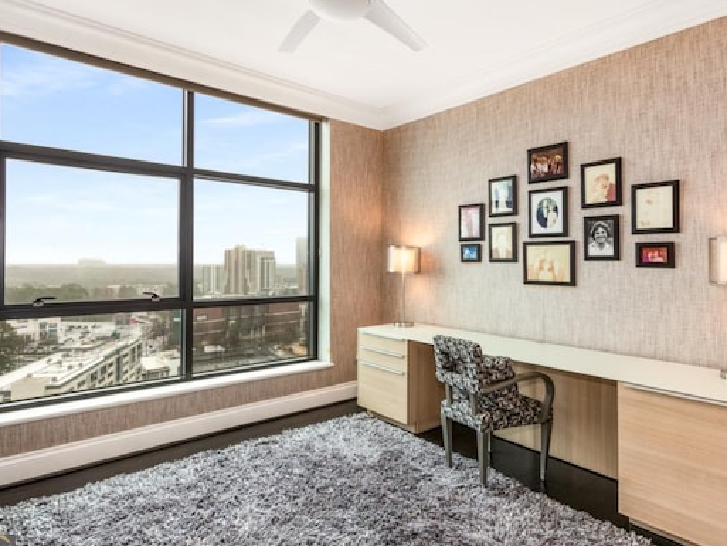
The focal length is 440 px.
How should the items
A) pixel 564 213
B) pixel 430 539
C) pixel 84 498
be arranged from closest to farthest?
1. pixel 430 539
2. pixel 84 498
3. pixel 564 213

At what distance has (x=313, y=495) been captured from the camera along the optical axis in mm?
2487

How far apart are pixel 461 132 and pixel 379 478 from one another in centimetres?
268

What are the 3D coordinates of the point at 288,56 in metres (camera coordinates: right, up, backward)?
(-0.54, 1.58, -3.22)

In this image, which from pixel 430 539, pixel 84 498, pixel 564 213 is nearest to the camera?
pixel 430 539

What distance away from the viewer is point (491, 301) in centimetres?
345

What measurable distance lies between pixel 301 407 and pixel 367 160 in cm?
239

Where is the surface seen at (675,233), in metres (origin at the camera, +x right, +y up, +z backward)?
(1.77, 0.23, -2.45)

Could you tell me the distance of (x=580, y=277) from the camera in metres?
2.89

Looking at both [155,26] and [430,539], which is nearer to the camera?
[430,539]

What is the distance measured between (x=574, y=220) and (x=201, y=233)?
109 inches

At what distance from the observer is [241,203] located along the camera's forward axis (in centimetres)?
379

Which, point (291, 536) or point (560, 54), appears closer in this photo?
point (291, 536)

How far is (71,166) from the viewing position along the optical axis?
299cm

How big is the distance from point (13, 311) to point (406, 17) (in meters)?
2.99

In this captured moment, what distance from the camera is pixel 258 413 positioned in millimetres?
3674

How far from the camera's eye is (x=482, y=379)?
2.46 meters

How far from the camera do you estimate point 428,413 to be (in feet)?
11.2

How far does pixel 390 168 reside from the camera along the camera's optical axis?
4.38 m

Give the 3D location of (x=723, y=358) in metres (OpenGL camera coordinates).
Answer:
(1.90, -0.45, -2.28)

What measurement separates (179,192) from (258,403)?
180 centimetres

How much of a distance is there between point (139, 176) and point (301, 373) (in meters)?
2.04

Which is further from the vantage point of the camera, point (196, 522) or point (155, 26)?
point (155, 26)
